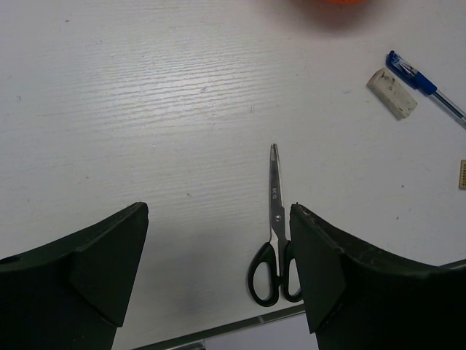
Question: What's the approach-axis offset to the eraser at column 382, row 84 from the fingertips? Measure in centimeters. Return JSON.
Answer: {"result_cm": 17.1}

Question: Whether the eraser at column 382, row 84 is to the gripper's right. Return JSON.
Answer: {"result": true}

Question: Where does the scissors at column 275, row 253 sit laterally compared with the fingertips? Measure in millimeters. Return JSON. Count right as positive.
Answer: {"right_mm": 53}

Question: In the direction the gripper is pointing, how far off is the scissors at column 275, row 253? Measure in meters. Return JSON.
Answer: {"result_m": 0.040}

